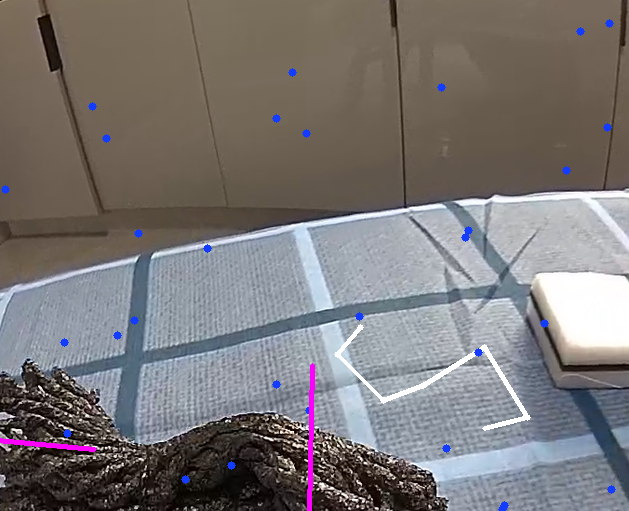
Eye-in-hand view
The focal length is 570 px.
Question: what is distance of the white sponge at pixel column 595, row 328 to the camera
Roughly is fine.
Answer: approximately 235 millimetres

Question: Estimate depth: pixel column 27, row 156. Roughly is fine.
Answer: approximately 1458 millimetres

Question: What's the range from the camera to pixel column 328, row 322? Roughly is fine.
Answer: approximately 291 millimetres

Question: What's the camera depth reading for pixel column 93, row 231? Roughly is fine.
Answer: approximately 1558 millimetres

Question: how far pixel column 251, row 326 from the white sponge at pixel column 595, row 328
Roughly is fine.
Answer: approximately 172 millimetres

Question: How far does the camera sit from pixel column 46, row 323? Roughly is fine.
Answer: approximately 330 millimetres

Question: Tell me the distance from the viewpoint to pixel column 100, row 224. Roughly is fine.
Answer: approximately 1536 millimetres

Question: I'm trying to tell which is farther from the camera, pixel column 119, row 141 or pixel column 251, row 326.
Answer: pixel column 119, row 141

